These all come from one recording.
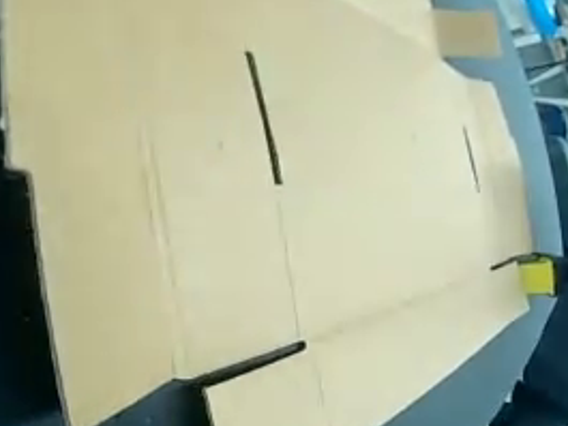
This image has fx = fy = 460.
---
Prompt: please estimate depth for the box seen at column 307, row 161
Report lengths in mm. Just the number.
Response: 149

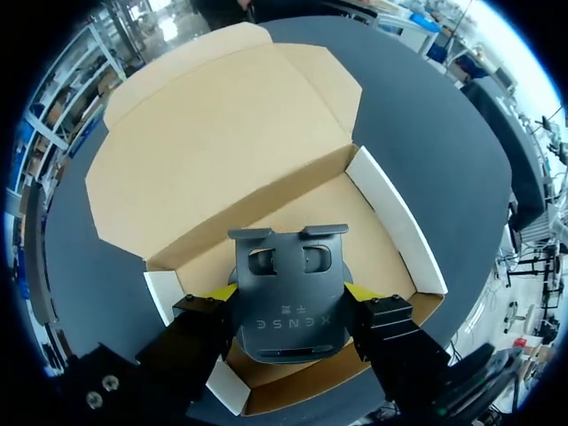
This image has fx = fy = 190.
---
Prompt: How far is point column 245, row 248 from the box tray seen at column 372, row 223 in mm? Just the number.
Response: 116

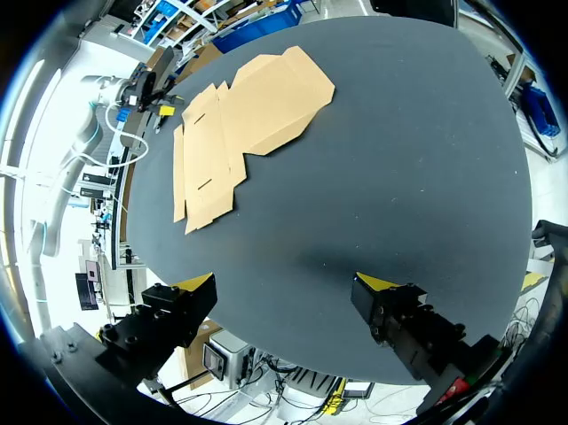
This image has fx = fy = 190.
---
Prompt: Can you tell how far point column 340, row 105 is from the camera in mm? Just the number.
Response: 228

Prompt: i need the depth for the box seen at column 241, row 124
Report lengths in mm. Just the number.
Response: 309

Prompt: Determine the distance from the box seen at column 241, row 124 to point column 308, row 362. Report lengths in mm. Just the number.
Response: 412

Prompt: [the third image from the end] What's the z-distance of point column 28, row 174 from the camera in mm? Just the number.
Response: 69

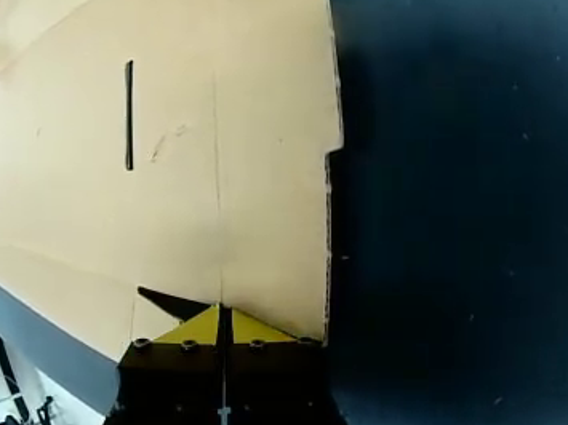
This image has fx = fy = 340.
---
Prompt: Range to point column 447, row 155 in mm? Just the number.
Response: 77

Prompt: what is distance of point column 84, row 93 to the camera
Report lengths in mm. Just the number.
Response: 128

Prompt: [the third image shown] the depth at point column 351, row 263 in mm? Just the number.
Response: 203

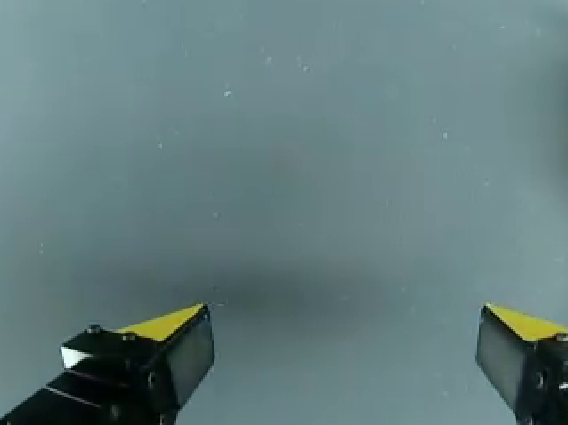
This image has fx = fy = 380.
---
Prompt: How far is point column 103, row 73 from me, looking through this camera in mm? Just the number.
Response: 195

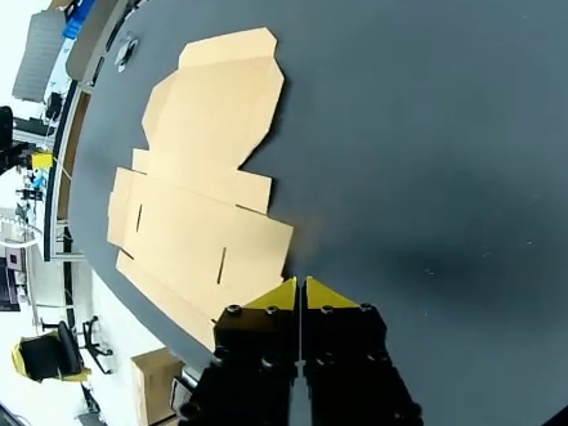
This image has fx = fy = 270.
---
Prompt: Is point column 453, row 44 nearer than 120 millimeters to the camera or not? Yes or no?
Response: No

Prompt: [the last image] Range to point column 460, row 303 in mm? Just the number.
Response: 175

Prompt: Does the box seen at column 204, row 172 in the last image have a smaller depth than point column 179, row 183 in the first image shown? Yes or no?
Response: No

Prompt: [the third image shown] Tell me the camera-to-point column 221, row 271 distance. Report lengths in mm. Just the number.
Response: 295

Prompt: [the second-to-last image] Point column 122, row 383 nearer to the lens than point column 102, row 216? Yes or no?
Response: Yes

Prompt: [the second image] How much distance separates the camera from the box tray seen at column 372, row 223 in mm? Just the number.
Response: 160

